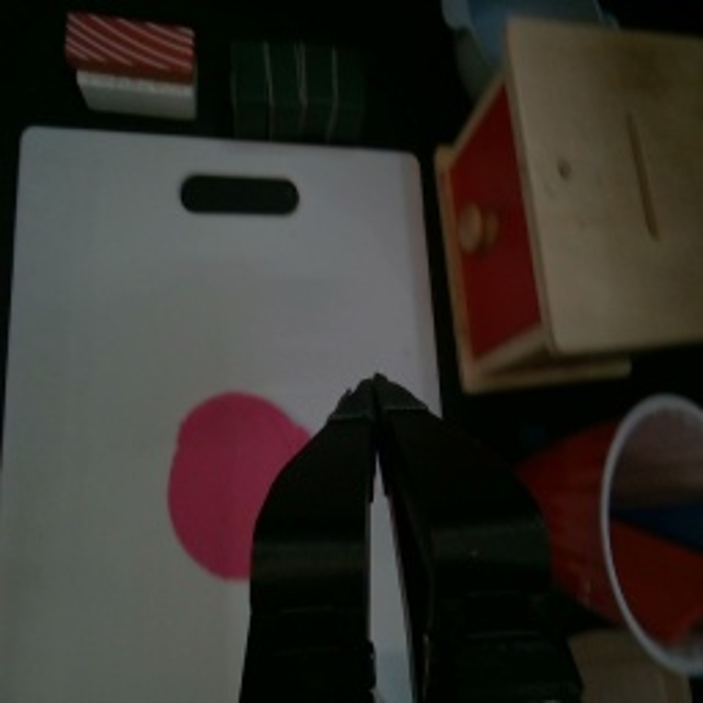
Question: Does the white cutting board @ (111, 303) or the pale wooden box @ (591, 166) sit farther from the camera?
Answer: white cutting board

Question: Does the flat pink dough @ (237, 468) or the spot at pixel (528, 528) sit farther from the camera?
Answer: flat pink dough @ (237, 468)

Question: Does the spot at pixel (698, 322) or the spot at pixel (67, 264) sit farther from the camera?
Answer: spot at pixel (67, 264)

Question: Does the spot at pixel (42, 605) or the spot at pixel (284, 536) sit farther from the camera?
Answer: spot at pixel (42, 605)

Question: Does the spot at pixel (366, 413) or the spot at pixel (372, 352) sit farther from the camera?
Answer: spot at pixel (372, 352)

